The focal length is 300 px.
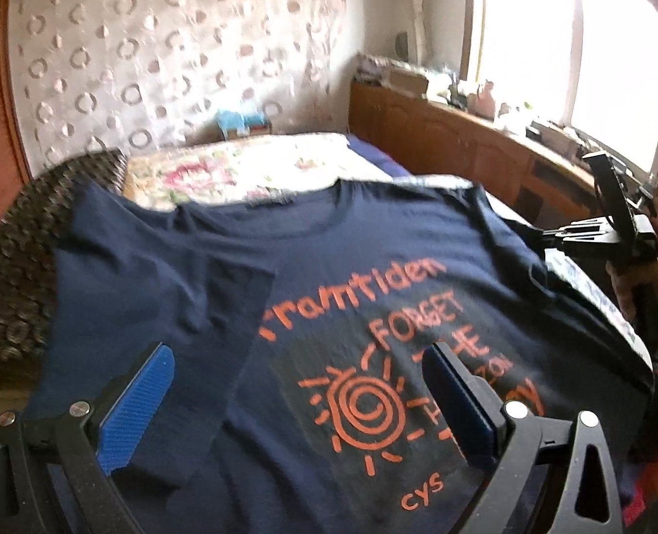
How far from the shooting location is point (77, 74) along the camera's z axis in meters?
1.04

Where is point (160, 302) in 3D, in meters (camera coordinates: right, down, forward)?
(-0.116, 0.025, 0.185)

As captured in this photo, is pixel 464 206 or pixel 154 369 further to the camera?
pixel 464 206

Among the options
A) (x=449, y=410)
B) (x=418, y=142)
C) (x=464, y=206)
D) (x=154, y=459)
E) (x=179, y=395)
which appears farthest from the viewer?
(x=418, y=142)

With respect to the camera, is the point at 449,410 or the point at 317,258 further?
the point at 317,258

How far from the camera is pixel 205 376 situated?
0.554ft

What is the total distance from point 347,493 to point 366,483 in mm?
12

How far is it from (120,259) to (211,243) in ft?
0.32

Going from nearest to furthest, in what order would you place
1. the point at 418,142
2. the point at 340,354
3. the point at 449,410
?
the point at 449,410 < the point at 340,354 < the point at 418,142

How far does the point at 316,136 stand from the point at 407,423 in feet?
4.84

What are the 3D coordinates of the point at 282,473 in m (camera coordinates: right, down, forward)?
(-0.022, 0.110, 0.133)

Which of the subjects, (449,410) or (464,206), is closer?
(449,410)

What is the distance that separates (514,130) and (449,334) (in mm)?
1495

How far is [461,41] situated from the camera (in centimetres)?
144.5

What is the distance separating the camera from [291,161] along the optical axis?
1.15 m

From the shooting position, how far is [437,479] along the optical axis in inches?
5.36

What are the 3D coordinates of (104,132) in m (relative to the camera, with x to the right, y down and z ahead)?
(-1.385, -0.859, 1.374)

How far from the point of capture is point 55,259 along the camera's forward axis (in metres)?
0.14

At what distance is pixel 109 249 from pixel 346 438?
0.20m

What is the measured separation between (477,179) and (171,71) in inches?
73.43

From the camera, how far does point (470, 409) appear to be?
7.4 centimetres

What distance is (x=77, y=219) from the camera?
0.16 meters

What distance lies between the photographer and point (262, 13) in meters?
1.38
